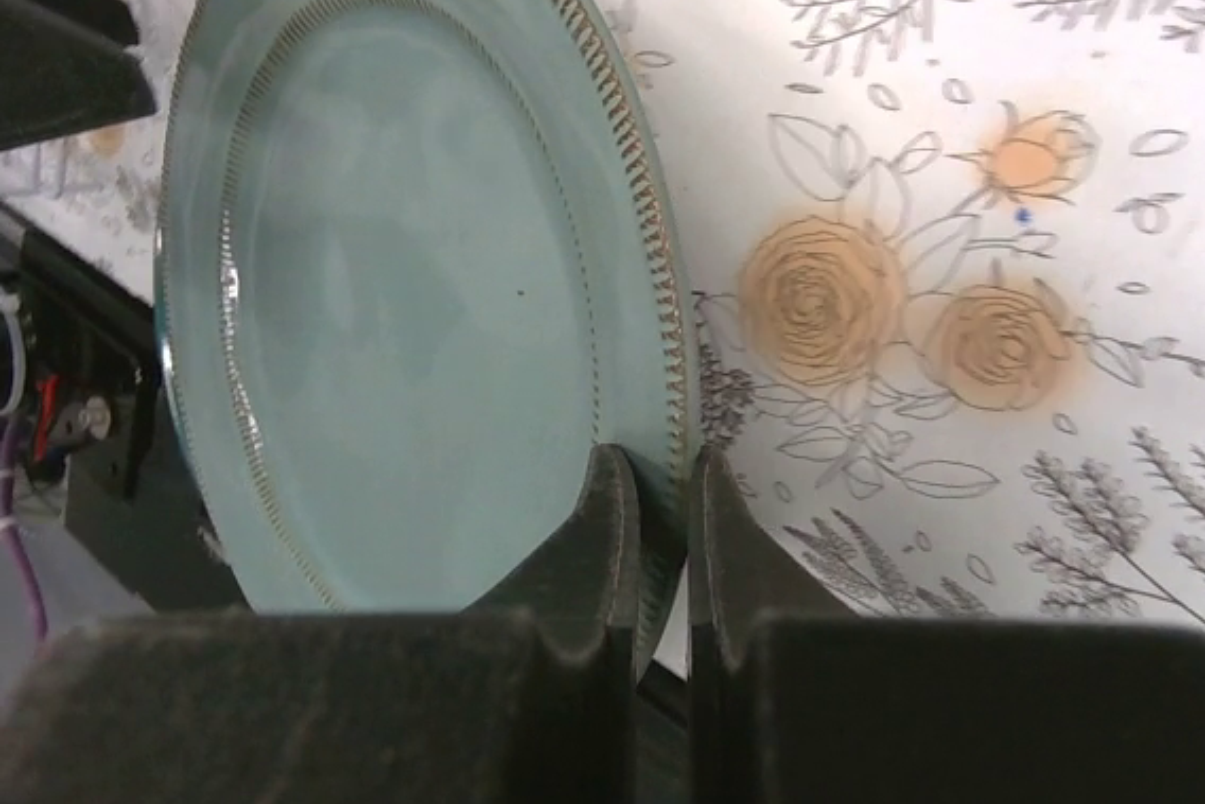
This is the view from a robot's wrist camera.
> Judging by the image, how wide do you think the flower at (x=822, y=281) is?
1.6 inches
> Distance, the plate at (x=421, y=291) to the flower at (x=822, y=281)?
3.8 inches
